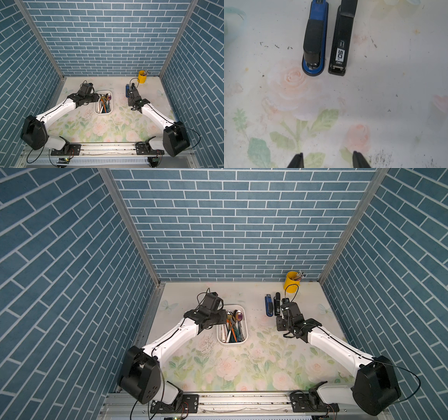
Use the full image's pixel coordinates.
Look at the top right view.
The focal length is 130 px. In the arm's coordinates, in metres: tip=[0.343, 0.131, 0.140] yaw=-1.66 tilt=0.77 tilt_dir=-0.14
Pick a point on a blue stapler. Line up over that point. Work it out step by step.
Blue stapler: pixel (315, 34)
Going straight down, the gripper lands at: (320, 140)
Error right in the picture ~ -0.012 m
Error up in the picture ~ 0.149 m
Picture right, in the arm's axes = (cos(yaw), sin(yaw)) = (cos(-1.66), sin(-1.66)) = (-0.089, -0.996)
Picture up, in the arm's axes = (-sin(yaw), cos(yaw)) = (0.996, -0.089)
Move = error right * picture right + error up * picture up = -0.012 * (-0.089, -0.996) + 0.149 * (0.996, -0.089) = (0.149, -0.001) m
New position = tip + move = (0.343, 0.131) + (0.149, -0.001) = (0.492, 0.130) m
Distance to move = sqrt(0.149**2 + (-0.001)**2) = 0.149 m
Lined up before the move (within 0.02 m)? 0.149 >= 0.02, so no
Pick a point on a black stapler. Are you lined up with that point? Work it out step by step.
Black stapler: pixel (344, 30)
Going straight down, the gripper lands at: (320, 140)
Error right in the picture ~ 0.036 m
Error up in the picture ~ 0.167 m
Picture right, in the arm's axes = (cos(yaw), sin(yaw)) = (cos(-1.66), sin(-1.66)) = (-0.089, -0.996)
Picture up, in the arm's axes = (-sin(yaw), cos(yaw)) = (0.996, -0.089)
Move = error right * picture right + error up * picture up = 0.036 * (-0.089, -0.996) + 0.167 * (0.996, -0.089) = (0.163, -0.051) m
New position = tip + move = (0.343, 0.131) + (0.163, -0.051) = (0.506, 0.080) m
Distance to move = sqrt(0.163**2 + (-0.051)**2) = 0.171 m
Lined up (within 0.02 m)? 0.171 >= 0.02, so no
